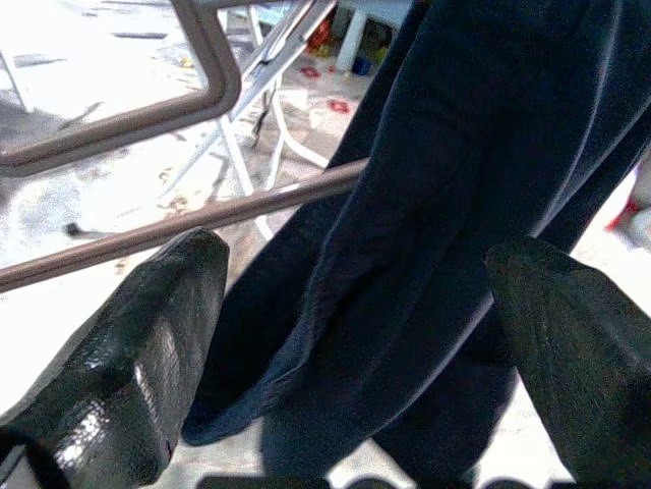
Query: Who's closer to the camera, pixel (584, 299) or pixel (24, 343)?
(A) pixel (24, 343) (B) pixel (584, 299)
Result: B
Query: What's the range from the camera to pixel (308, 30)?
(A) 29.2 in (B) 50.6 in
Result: A
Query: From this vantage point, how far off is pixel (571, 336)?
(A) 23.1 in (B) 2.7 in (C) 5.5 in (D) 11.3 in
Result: B
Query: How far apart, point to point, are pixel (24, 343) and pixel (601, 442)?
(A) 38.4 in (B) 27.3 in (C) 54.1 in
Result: A
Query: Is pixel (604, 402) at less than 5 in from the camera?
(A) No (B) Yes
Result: B
